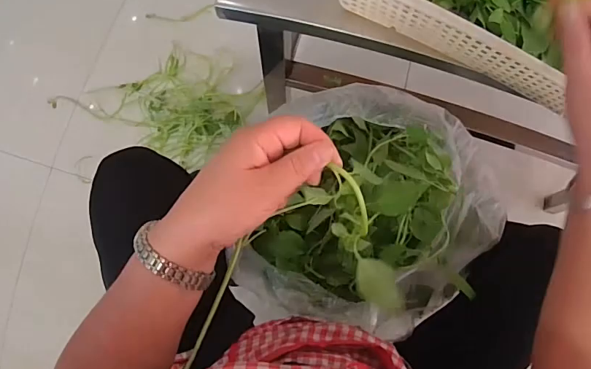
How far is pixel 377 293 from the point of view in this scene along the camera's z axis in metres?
0.366

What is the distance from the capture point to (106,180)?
50.9 centimetres

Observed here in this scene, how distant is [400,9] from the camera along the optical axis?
0.413 meters

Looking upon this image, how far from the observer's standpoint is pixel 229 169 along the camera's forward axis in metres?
0.304

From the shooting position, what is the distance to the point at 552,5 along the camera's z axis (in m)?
0.232

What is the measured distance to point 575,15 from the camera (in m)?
0.225

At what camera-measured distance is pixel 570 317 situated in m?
0.280

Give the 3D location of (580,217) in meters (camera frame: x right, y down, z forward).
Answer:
(0.204, 0.022, 0.275)

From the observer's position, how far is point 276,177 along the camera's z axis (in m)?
0.307

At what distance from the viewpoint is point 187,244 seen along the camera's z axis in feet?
1.003
